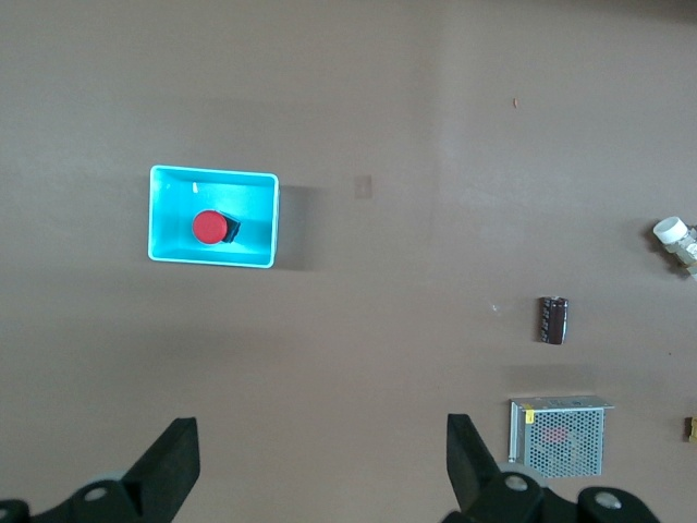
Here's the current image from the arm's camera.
How far ahead, along the approach direction, is the red cap at (209, 222) from the gripper fingers?
a: 18.2 cm
b: 31.9 cm
b
lateral/vertical alignment correction for the red cap at (209, 222)
a: 15.1 cm left; 8.4 cm down
b: 15.1 cm left; 8.4 cm up
c: 15.1 cm right; 8.4 cm down
d: 15.1 cm right; 8.4 cm up
b
